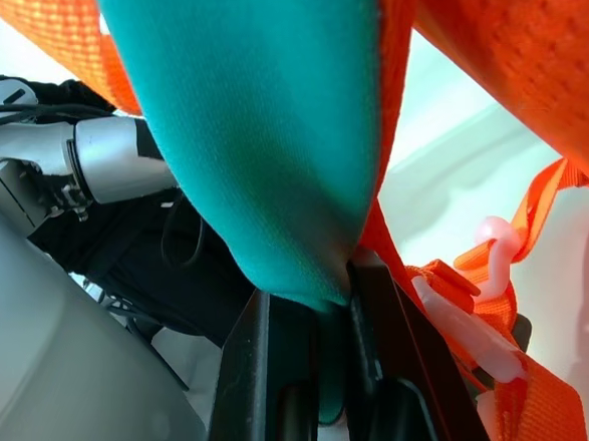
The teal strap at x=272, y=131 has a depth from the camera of 5.7 centimeters.
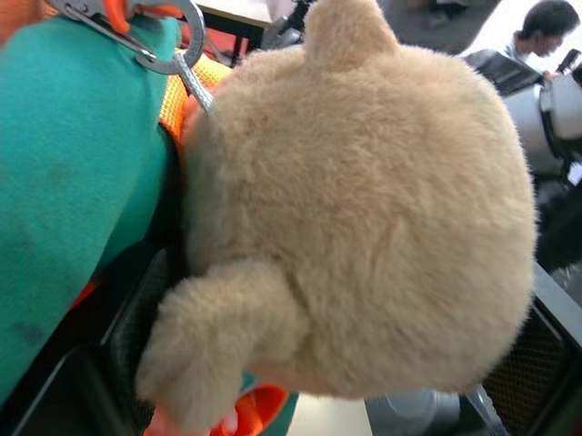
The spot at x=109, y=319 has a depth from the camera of 6.0 centimeters.
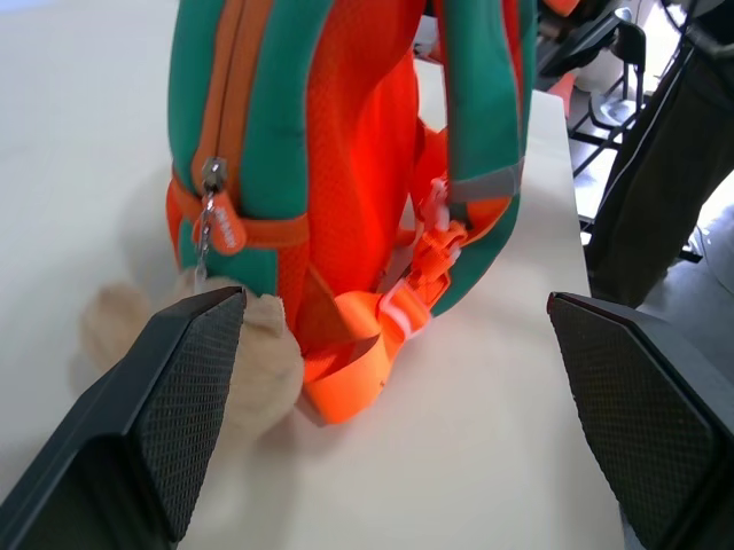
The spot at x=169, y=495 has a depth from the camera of 6.5 centimeters.
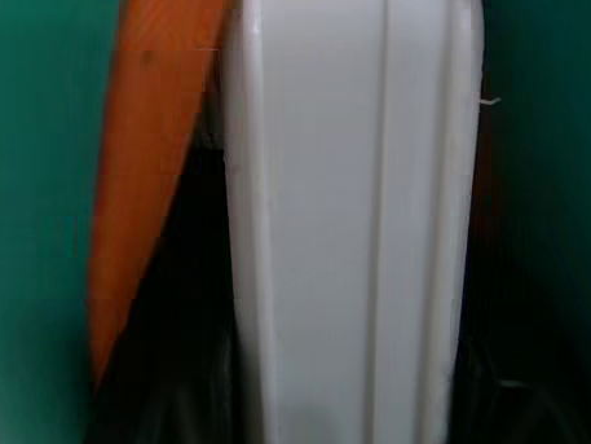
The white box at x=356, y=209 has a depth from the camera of 5.7 centimeters.
